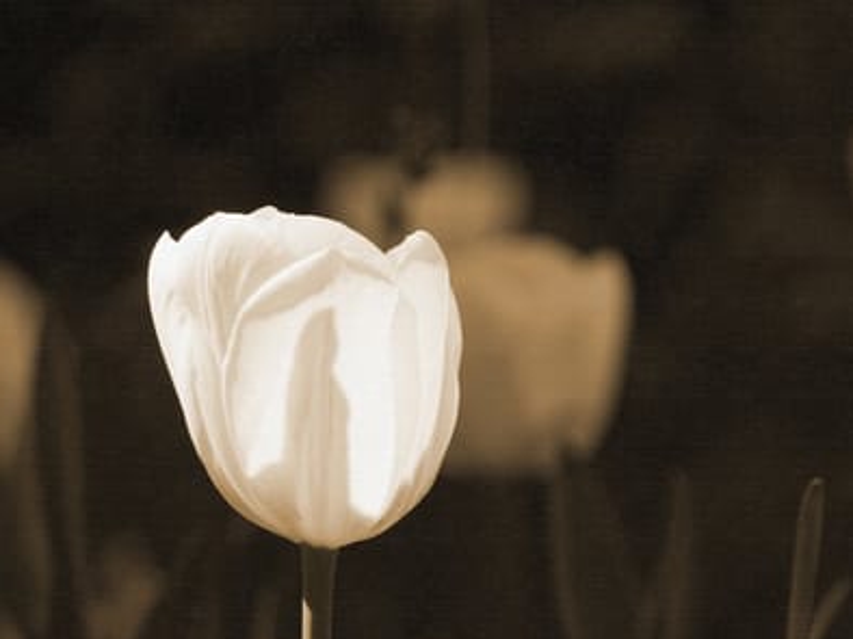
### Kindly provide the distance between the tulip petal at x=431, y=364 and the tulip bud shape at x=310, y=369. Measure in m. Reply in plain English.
It's about 0.025m.

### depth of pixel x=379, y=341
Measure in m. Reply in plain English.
I'd estimate 0.600m.

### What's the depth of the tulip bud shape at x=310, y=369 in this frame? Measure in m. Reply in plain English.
0.598m or so.

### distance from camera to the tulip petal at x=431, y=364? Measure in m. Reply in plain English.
0.590m.

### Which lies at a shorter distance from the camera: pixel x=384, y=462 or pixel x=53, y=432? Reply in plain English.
Pixel x=384, y=462 is closest.

